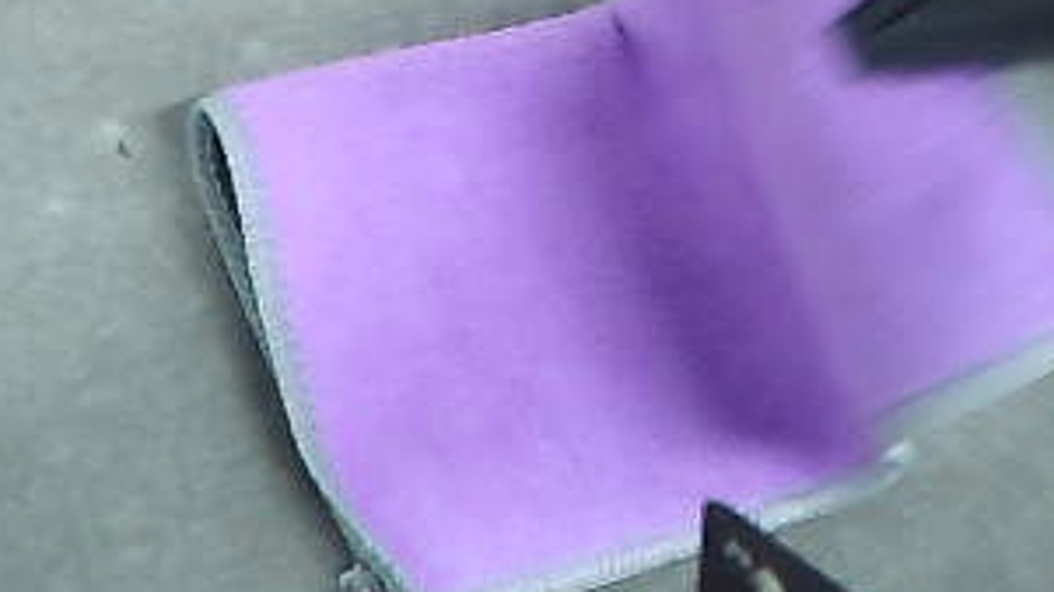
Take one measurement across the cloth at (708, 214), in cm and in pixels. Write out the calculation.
Real span ≈ 15.0 cm
Edges: (287, 406), (998, 84)
Span in the image = √((998 − 287)² + (406 − 84)²) = 781 px
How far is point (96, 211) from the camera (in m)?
0.354
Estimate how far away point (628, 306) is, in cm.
36.0
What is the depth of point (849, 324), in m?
0.307
